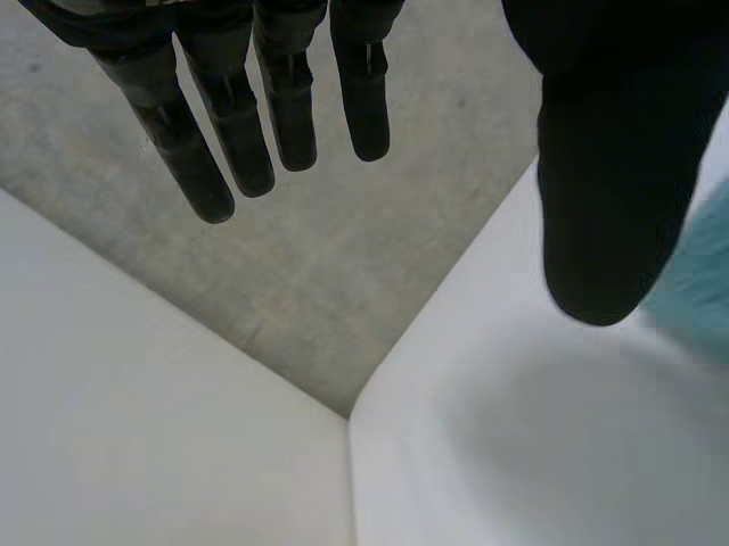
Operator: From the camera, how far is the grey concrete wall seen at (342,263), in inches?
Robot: 19.6 inches
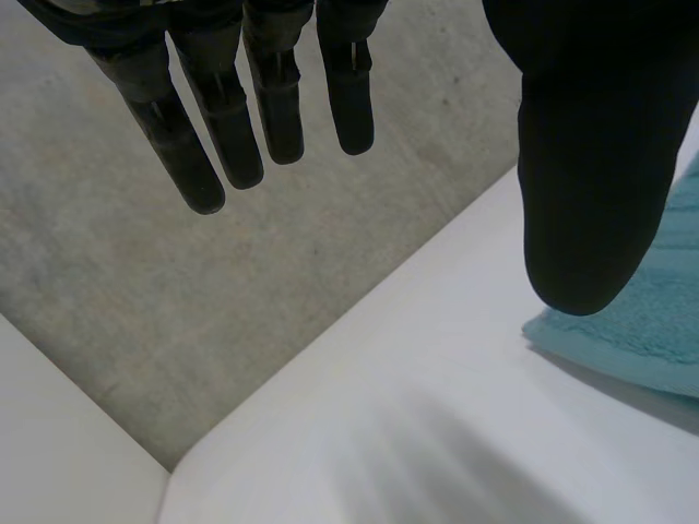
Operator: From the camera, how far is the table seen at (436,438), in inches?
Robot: 11.7 inches
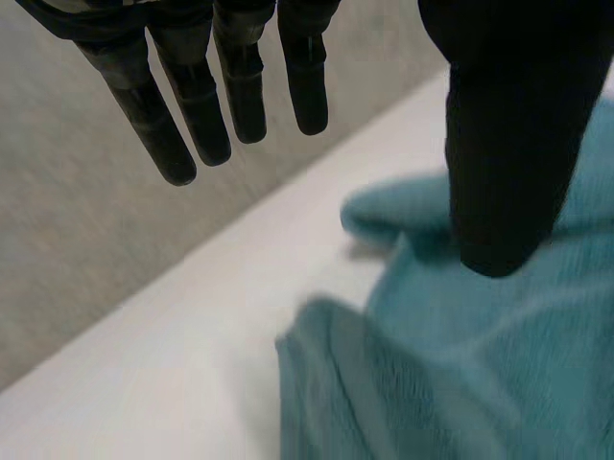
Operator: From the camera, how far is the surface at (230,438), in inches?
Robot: 10.5 inches
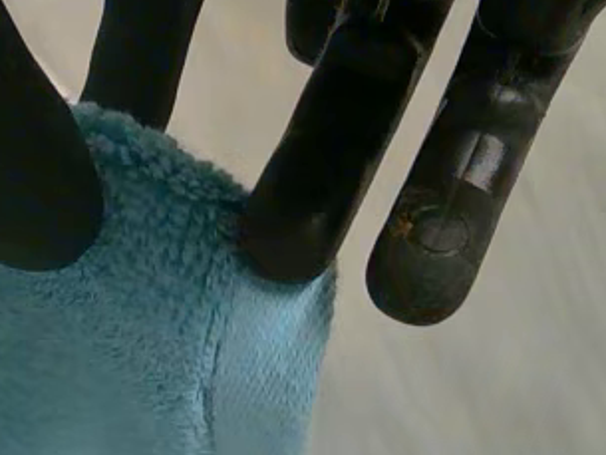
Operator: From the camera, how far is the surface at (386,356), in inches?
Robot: 24.8 inches
